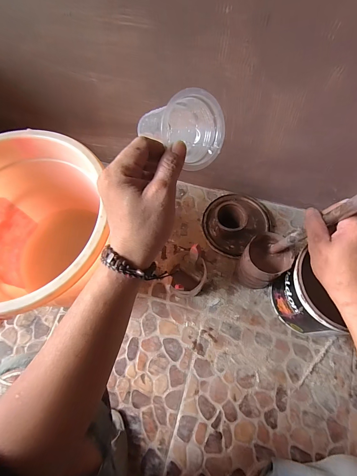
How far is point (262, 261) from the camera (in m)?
0.533
